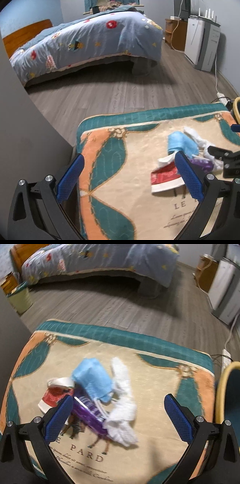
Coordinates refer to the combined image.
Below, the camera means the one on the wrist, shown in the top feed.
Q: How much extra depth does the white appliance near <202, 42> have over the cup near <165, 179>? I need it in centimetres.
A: 48.6 cm
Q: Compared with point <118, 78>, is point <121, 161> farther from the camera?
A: no
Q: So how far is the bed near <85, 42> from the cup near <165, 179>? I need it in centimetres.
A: 92.8 cm
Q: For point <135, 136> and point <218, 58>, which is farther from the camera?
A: point <218, 58>
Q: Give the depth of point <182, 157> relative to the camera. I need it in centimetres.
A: 9.1 cm
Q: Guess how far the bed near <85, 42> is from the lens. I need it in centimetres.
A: 68.7 cm
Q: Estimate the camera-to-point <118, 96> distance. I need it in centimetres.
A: 74.7 cm
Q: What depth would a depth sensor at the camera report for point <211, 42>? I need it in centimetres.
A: 63.1 cm
